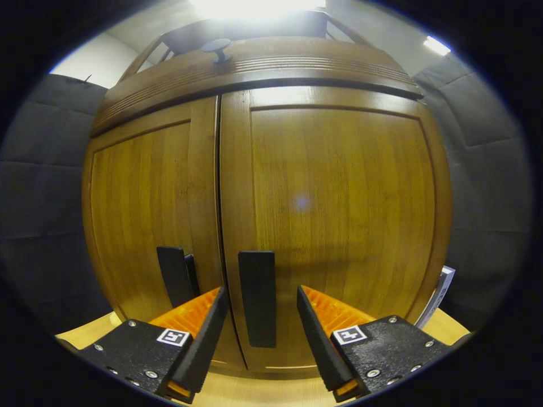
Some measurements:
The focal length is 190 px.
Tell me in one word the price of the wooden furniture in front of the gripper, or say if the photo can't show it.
Unknown
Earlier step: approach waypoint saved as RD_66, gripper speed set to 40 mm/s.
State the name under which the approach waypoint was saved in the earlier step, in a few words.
Saved as RD_66
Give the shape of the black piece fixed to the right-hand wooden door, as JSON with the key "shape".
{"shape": "rectangular"}
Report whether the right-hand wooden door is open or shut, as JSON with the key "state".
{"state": "shut"}
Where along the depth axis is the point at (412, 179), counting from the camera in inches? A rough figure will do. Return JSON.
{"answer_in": 6}
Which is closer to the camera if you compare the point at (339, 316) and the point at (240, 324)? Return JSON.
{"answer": "point at (339, 316)"}
